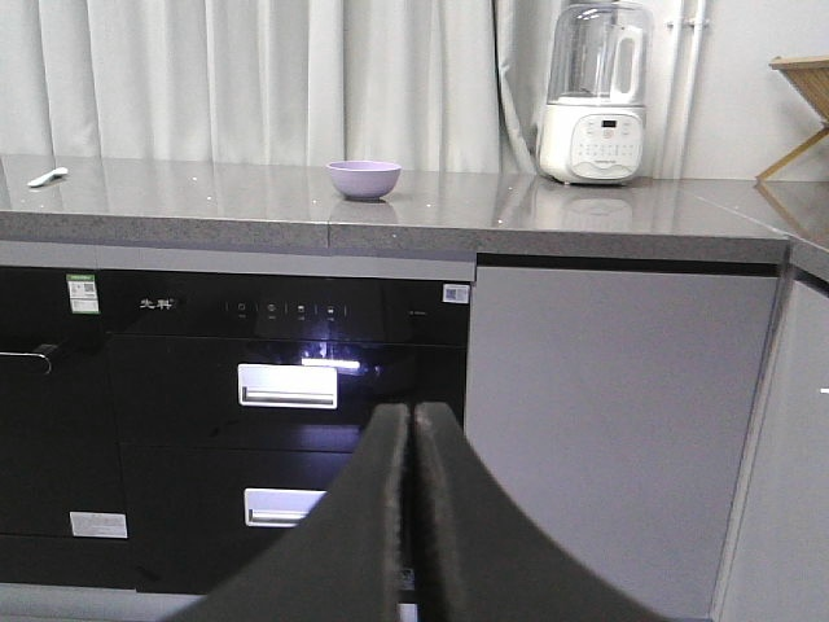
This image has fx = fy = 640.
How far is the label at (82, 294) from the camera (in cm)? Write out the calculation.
Physical size ≈ 6.3 cm
Opposite edges: (80, 273), (85, 312)
Size in the image = √((85 − 80)² + (312 − 273)²) = 39 px
Depth = focal length × physical size ÷ size in the image = 640 × 6.3 ÷ 39 = 103.4 cm
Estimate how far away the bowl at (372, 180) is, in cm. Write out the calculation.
Physical size ≈ 11.4 cm
Opposite edges: (332, 180), (397, 180)
Size in the image = 397 − 332 = 65 px
Depth = focal length × physical size ÷ size in the image = 640 × 11.4 ÷ 65 = 112.2 cm
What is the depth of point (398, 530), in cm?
7.8
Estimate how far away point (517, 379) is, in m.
1.050
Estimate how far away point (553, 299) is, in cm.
100.4
